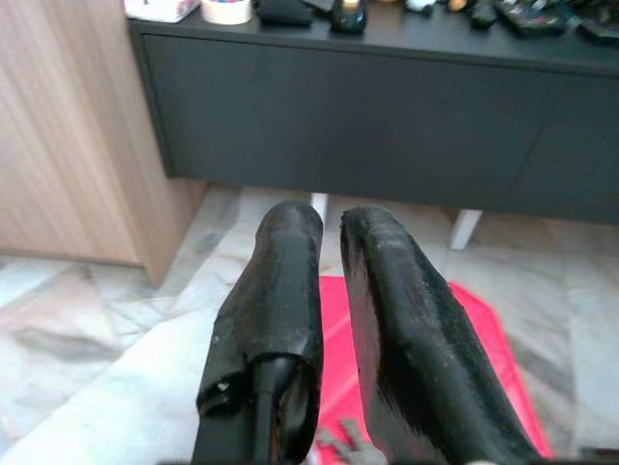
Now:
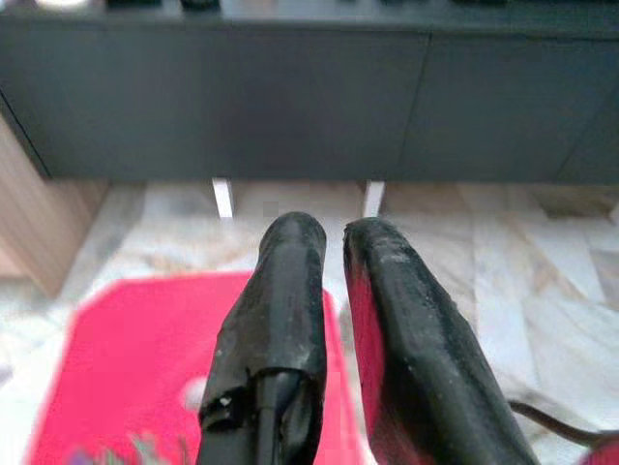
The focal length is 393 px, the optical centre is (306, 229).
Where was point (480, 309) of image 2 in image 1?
[575, 351]
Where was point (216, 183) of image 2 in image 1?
[316, 199]
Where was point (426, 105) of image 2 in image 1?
[546, 139]
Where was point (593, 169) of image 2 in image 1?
out of view
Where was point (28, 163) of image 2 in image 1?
[158, 160]
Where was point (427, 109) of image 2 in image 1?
[545, 144]
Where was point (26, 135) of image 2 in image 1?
[164, 135]
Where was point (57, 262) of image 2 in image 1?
[165, 254]
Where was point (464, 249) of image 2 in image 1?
[557, 288]
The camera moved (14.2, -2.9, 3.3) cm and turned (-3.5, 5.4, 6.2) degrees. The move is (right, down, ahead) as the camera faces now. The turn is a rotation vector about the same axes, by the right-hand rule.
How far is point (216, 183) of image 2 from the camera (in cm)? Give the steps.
Match in image 1: (316, 199)
Lens distortion: small
Corrected for the turn = (316, 199) rotated by (3.5, -5.4, -6.2) degrees = (274, 176)
Shift in x = 274 − 216 = 58 px
Pixels from centre = 274 − 306 = -32 px
Depth = (focal length × move right − pixels from centre × move ahead) / shift = (393 × 14.2 − (-32) × 3.3) / 58 = (5580.6 − (-105.6)) / 58 = 5686.2 / 58 = 98.0 cm
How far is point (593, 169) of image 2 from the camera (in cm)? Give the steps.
Match in image 1: out of view, so can't triangulate
Depth by eye ≈ 88.0 cm
